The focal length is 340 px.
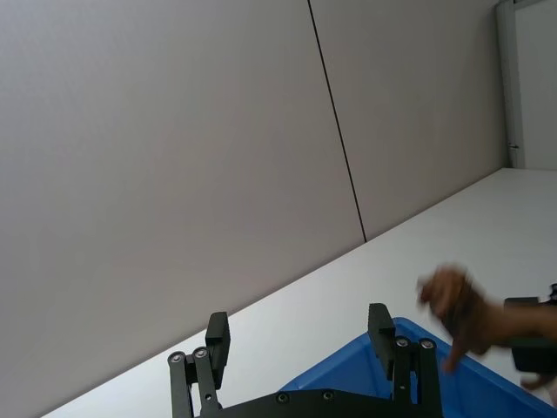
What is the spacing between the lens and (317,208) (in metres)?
0.600

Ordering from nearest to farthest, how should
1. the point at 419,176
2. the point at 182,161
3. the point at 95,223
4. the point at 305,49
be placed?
1. the point at 95,223
2. the point at 182,161
3. the point at 305,49
4. the point at 419,176

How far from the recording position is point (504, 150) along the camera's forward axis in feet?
2.667

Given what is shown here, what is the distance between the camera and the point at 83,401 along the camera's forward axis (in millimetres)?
449

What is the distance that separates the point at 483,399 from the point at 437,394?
0.173 metres

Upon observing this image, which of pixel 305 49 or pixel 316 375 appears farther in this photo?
pixel 305 49

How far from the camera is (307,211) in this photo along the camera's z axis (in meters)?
0.593

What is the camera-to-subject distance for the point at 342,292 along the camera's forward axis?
1.740 feet

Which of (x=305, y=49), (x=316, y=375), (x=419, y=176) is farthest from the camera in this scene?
(x=419, y=176)

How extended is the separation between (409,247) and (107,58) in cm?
54.3

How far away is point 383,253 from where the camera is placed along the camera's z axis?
604 millimetres

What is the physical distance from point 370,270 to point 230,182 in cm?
27.0

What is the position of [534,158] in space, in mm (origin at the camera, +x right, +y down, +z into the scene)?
(559, -99, 745)

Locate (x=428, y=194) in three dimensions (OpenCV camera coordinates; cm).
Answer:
(31.5, -2.0, 72.5)

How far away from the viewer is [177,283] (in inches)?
19.97

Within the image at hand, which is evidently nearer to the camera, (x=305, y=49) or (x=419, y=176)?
(x=305, y=49)

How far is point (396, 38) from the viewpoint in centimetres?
62.1

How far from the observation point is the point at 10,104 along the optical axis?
389mm

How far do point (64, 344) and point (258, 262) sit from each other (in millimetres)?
289

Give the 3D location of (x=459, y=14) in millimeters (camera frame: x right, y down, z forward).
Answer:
(360, -379, 678)

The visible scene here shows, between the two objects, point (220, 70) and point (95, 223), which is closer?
point (95, 223)

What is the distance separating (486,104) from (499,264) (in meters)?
0.433

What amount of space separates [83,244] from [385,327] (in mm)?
415
